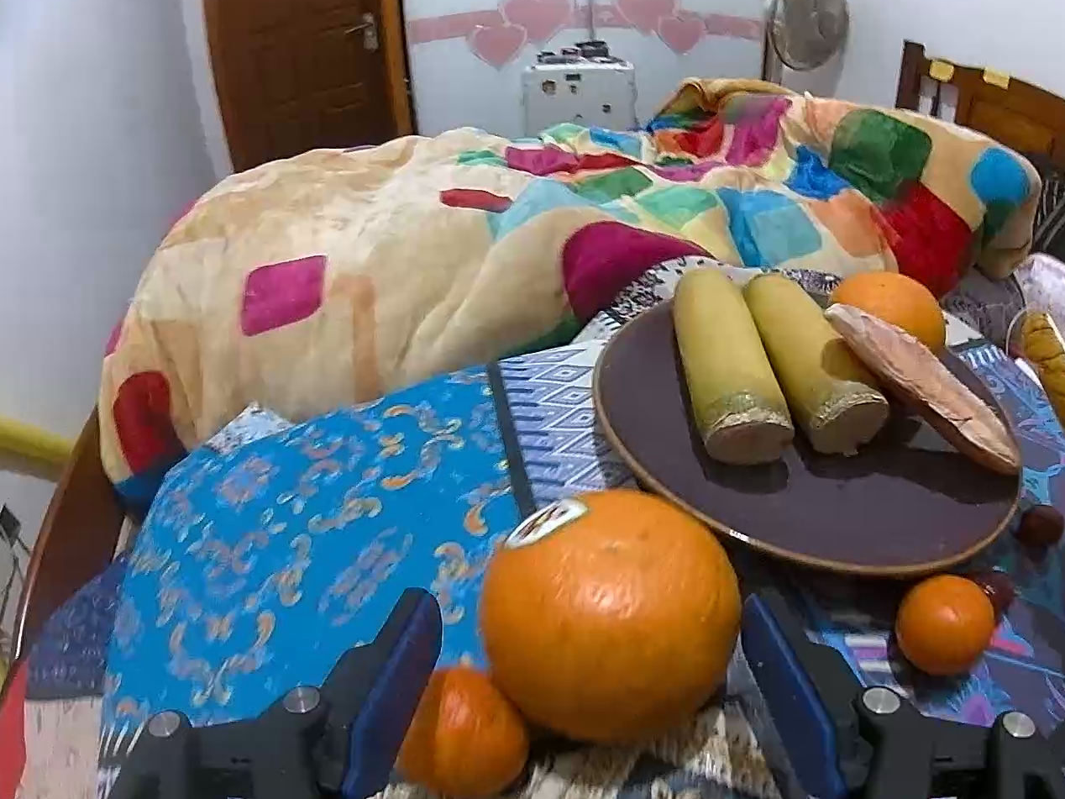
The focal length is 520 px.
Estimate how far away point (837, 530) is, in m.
0.165
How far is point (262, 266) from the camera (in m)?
0.415
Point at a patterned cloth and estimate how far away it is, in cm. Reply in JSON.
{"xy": [327, 279], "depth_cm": 40.7}
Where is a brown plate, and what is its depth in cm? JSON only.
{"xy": [906, 507], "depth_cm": 17.2}
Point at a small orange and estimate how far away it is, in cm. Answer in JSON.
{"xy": [467, 742], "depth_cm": 10.8}
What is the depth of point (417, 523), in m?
0.189
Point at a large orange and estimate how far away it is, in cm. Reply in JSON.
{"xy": [612, 597], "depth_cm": 10.8}
